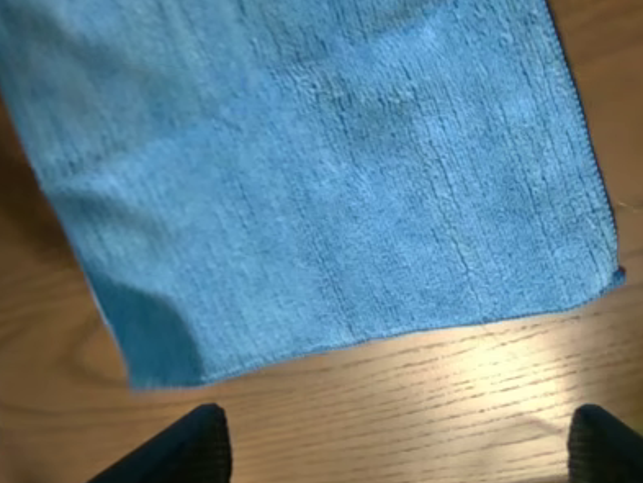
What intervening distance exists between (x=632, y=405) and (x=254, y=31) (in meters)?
0.265

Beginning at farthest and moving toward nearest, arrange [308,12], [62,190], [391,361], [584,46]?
[62,190]
[391,361]
[308,12]
[584,46]

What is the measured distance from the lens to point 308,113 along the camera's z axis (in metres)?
0.270

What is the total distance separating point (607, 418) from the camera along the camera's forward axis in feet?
0.257

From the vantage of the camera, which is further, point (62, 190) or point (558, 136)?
point (62, 190)

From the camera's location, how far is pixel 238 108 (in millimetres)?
285

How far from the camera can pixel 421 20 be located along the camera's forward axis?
23.5 centimetres

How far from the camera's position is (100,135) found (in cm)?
32.7

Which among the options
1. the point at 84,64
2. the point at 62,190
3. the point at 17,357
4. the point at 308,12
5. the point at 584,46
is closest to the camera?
the point at 584,46

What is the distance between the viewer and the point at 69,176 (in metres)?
0.345

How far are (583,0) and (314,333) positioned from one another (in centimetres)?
21.2

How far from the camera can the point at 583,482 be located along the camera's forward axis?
0.082 m

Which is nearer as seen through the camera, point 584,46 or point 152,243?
point 584,46

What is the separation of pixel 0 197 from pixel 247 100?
0.200 m

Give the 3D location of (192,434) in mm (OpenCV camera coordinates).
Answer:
(-19, 29, 83)

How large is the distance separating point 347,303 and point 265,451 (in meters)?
0.131

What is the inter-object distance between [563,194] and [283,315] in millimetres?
167

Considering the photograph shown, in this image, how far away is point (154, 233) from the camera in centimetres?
33.3

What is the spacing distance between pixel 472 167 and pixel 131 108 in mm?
192

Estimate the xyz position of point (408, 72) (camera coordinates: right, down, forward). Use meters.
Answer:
(0.041, -0.078, 0.245)

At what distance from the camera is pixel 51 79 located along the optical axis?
1.078 feet

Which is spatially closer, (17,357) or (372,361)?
(372,361)

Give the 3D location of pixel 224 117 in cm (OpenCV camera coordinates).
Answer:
(-4.9, -6.5, 29.0)
